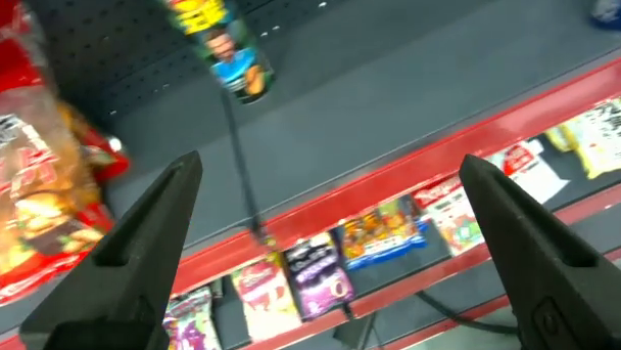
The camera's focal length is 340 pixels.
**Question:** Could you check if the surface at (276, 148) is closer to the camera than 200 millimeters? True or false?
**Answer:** false

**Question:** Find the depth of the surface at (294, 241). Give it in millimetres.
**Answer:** 360 millimeters

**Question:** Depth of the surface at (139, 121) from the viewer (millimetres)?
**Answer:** 526 millimeters

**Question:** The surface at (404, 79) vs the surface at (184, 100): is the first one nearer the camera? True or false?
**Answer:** true

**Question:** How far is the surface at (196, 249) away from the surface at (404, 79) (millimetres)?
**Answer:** 299 millimeters

